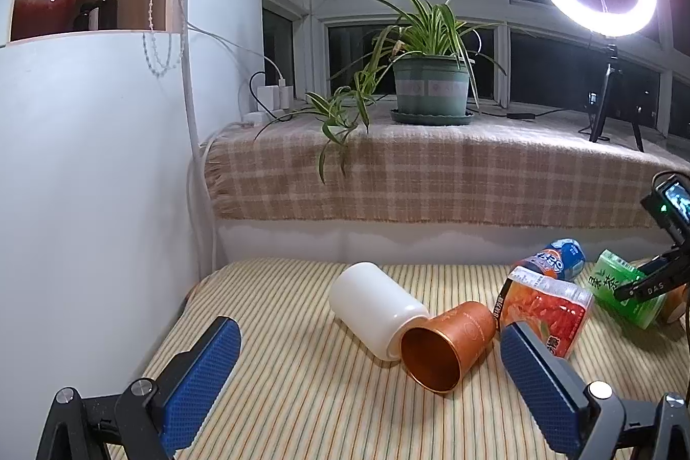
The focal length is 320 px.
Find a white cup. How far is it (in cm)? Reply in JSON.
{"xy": [364, 298], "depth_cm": 30.7}
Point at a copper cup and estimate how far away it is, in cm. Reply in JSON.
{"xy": [438, 351], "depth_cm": 30.1}
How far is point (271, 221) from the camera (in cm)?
49.3
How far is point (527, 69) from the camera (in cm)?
95.9
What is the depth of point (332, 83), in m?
1.069
